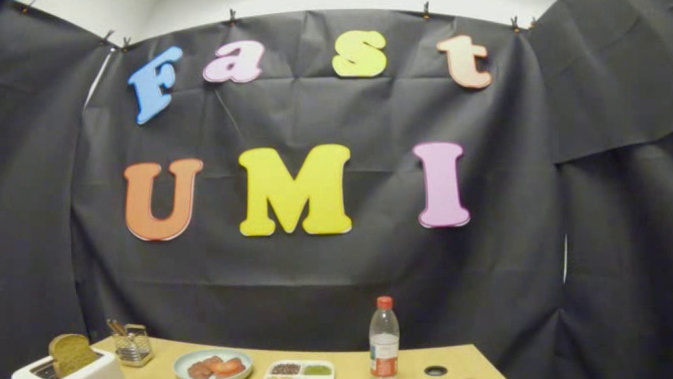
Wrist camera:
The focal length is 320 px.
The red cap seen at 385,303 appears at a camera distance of fifty-nine centimetres.
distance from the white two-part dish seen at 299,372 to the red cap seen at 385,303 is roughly twenty-nine centimetres
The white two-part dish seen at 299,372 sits sixty-two centimetres from the camera.
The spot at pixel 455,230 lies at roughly ninety-seven centimetres from the camera.
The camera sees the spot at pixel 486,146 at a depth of one hundred centimetres.
